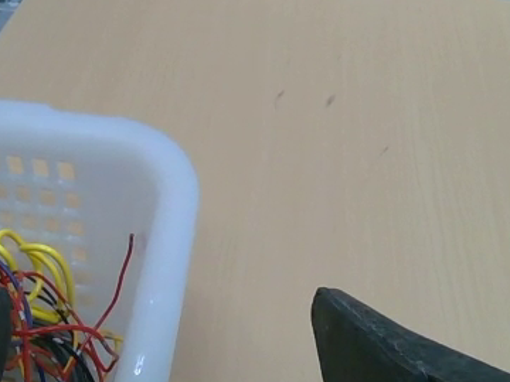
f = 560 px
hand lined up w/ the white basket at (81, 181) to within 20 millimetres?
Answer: no
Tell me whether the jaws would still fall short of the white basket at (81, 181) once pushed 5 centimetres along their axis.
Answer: yes
